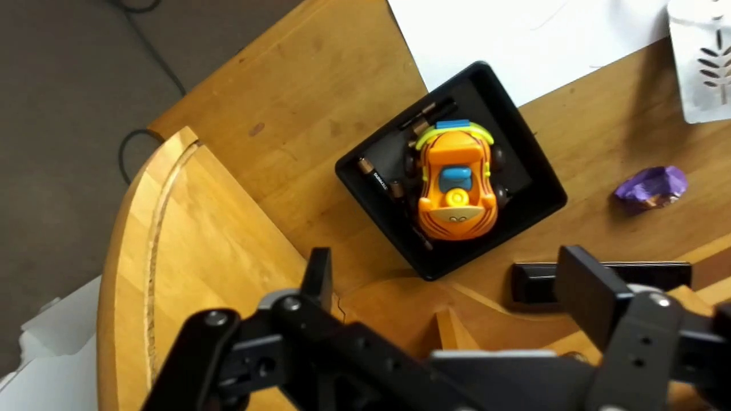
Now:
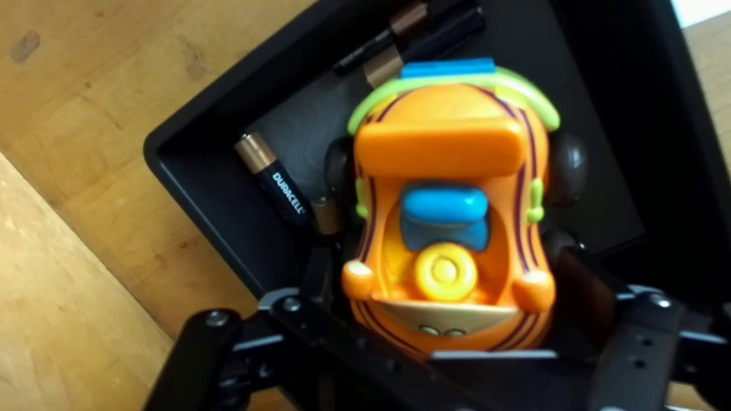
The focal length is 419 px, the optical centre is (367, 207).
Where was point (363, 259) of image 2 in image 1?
[426, 196]
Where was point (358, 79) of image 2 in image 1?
[408, 131]
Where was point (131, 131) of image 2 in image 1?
[301, 161]
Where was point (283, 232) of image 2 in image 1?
[379, 198]
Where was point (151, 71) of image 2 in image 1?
[314, 134]
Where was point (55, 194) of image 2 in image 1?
[258, 195]
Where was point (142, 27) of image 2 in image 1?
[312, 116]
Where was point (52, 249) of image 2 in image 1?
[262, 221]
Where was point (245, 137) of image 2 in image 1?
[362, 159]
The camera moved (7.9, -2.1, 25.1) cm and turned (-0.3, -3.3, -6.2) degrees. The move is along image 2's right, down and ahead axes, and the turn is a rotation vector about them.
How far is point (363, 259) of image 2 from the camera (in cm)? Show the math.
Same point in image 1: (426, 196)
Lens distortion: small
Corrected for the turn = (426, 196) rotated by (0.3, 3.3, 6.2) degrees = (452, 202)
Shift in x = 452 − 363 = 89 px
Pixels from centre = 452 − 367 = 85 px
Depth = (focal length × move right − pixels from centre × move ahead) ÷ shift = (419 × 7.9 − 85 × 25.1) ÷ 89 = (3310.1 − 2133.5) ÷ 89 = 1176.6 ÷ 89 = 13.2 cm
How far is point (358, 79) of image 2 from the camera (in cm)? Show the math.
Same point in image 1: (408, 131)
Lens distortion: small
Corrected for the turn = (408, 131) rotated by (0.3, 3.3, 6.2) degrees = (441, 134)
Shift in x = 441 − 358 = 83 px
Pixels from centre = 441 − 367 = 74 px
Depth = (focal length × move right − pixels from centre × move ahead) ÷ shift = (419 × 7.9 − 74 × 25.1) ÷ 83 = (3310.1 − 1857.4) ÷ 83 = 1452.7 ÷ 83 = 17.5 cm
